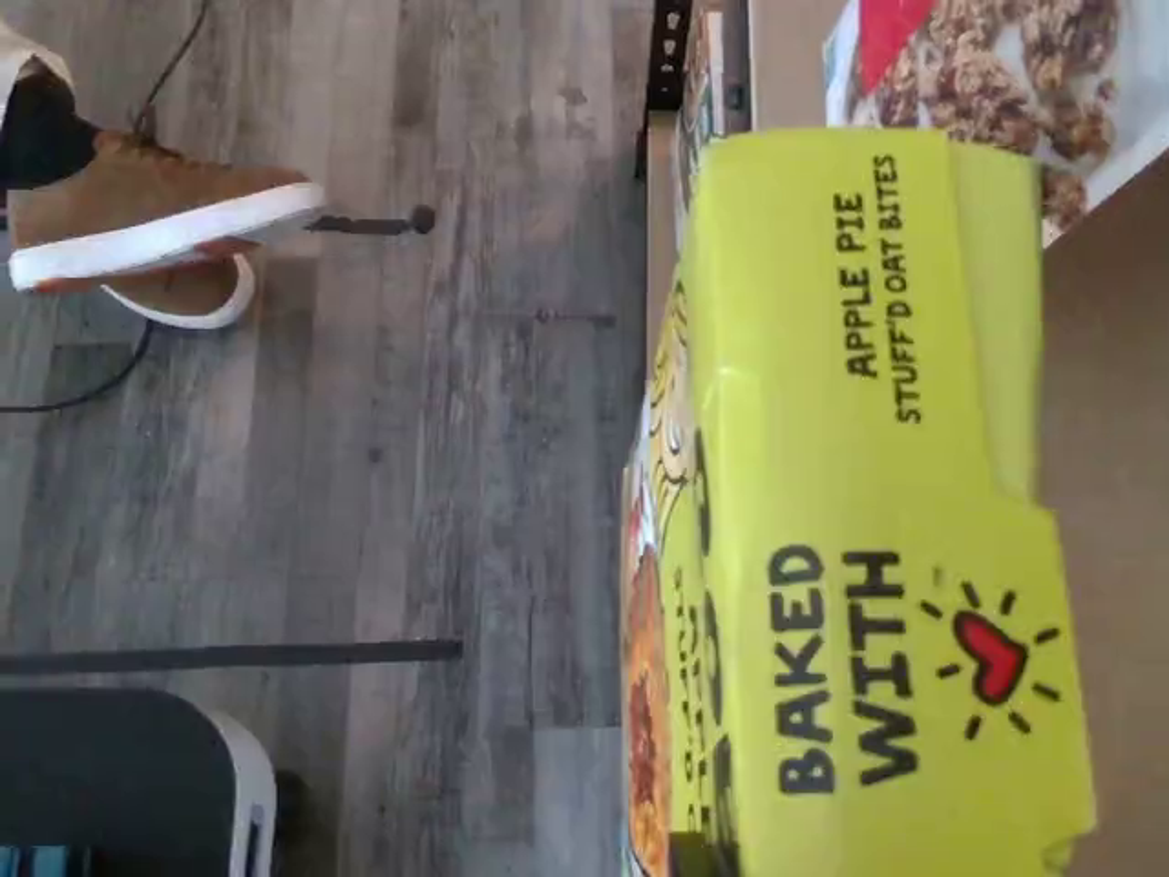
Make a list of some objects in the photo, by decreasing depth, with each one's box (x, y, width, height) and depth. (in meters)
- brown shoe: [102, 256, 154, 75]; 1.124 m
- brown shoe: [9, 132, 316, 159]; 1.012 m
- granola bag: [826, 0, 343, 243]; 0.258 m

